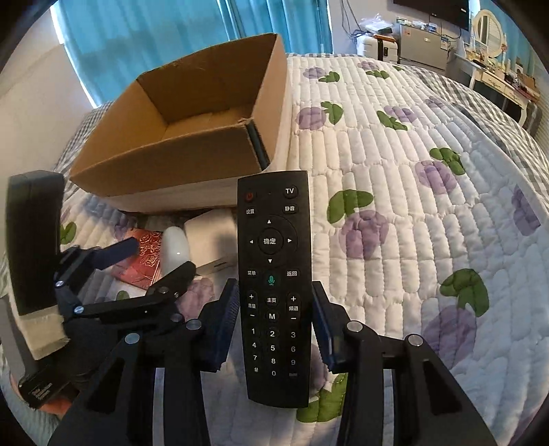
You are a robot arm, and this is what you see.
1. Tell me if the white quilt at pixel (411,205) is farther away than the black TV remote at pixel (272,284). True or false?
true
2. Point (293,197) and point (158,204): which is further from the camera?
point (158,204)
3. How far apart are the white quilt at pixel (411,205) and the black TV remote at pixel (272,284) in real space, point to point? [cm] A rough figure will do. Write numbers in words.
thirteen centimetres
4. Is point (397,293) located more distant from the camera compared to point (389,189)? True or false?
false
